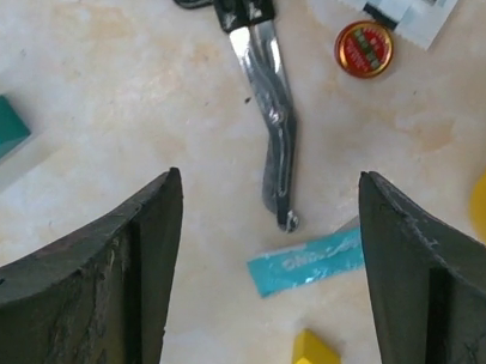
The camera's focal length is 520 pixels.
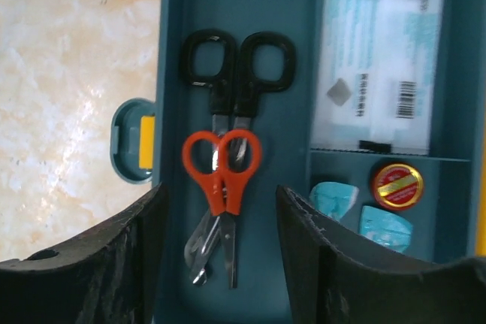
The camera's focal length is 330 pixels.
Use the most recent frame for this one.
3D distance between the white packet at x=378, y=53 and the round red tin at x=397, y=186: 7 cm
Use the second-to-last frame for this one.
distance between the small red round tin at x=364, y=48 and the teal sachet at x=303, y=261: 10 cm
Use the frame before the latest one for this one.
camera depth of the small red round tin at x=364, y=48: 23 cm
